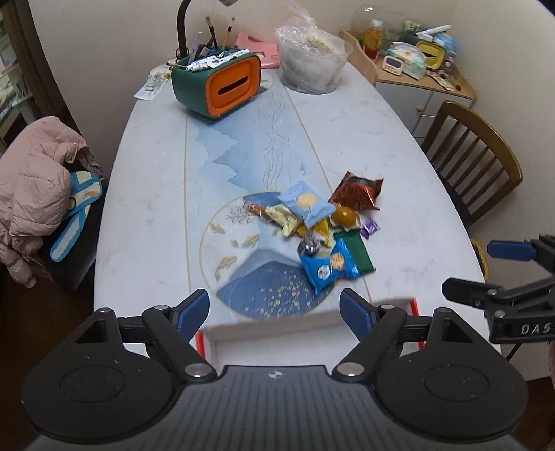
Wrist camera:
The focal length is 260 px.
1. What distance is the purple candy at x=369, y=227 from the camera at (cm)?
Roughly 47.3 centimeters.
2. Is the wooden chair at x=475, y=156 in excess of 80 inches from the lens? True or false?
False.
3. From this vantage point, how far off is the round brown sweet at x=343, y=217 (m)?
Roughly 0.459 meters.
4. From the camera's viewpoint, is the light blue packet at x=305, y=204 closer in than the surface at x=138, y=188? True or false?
True.
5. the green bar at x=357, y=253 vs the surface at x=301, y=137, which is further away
The surface at x=301, y=137.
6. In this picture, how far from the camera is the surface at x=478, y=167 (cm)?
Roughly 83.3 centimeters.
